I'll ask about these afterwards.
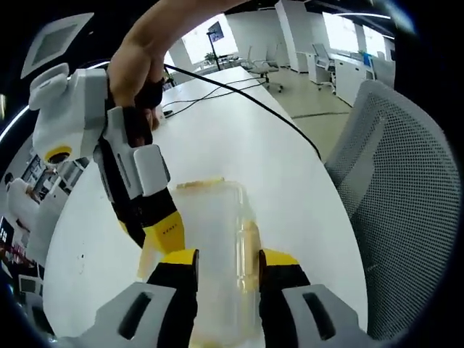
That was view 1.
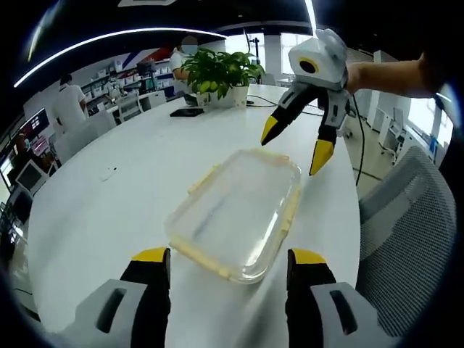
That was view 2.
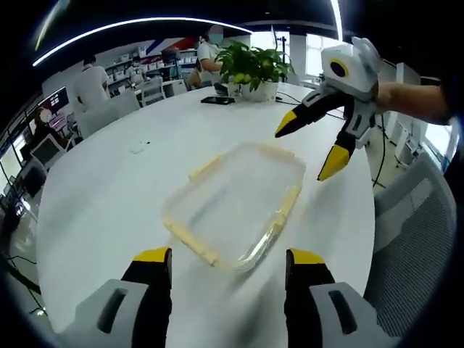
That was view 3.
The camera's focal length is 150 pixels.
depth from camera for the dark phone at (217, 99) Approx. 69.0 cm
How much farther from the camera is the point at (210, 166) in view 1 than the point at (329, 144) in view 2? 15.6 cm
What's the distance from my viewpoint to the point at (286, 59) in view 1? Approx. 355.1 cm
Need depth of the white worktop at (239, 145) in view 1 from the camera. Approx. 33.4 cm
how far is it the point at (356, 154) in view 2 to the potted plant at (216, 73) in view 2 Approx. 240.1 cm
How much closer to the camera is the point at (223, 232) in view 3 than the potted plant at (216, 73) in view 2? 36.4 cm
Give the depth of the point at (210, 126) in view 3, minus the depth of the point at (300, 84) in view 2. 27.0 cm
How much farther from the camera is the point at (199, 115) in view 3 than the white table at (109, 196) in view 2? 27.5 cm
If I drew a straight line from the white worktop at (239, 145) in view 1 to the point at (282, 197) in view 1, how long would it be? Approx. 16.3 cm
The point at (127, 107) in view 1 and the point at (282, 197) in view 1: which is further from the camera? The point at (282, 197) in view 1
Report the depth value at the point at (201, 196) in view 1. Approx. 26.3 cm
